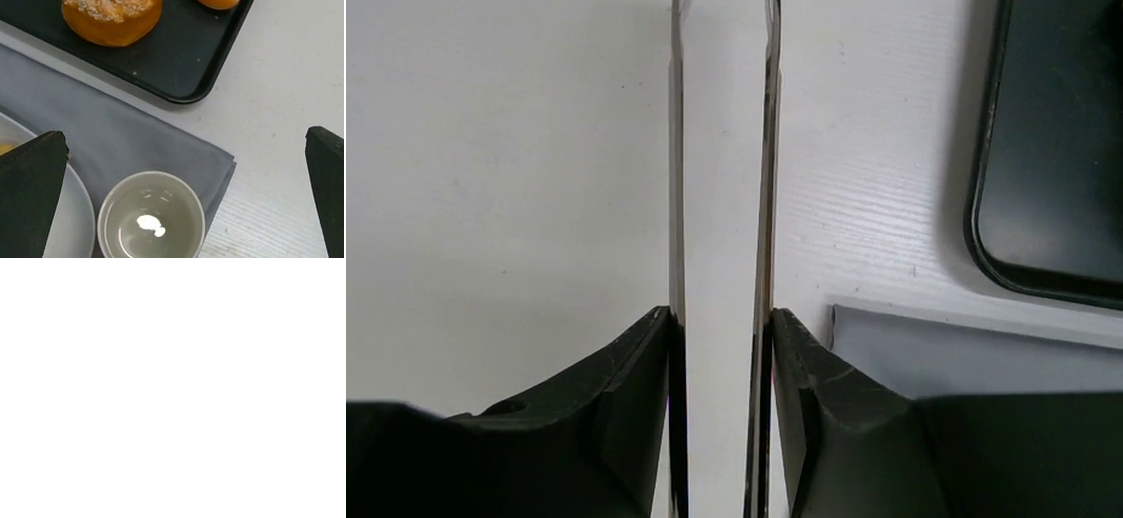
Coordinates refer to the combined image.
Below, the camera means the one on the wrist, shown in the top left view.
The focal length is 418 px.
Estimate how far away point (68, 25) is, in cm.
48.5
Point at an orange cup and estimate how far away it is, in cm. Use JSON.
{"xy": [150, 226], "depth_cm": 35.2}
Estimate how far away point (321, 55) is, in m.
0.530
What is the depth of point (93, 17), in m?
0.425
